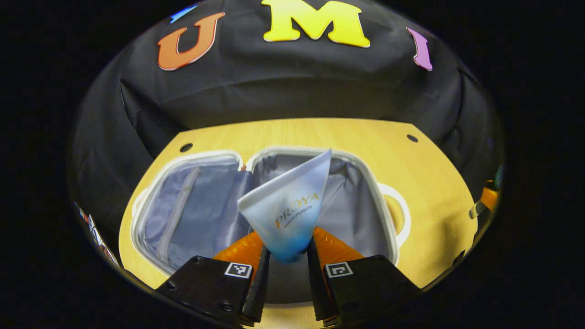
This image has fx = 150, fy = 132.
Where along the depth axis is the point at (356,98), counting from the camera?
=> Around 40.7 centimetres
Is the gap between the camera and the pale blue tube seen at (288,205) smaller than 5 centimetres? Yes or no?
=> No
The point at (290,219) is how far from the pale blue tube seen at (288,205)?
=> Around 1.3 centimetres
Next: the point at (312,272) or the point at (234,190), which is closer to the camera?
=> The point at (312,272)
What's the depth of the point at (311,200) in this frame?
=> Around 8.8 centimetres
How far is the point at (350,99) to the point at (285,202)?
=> Around 48.2 centimetres
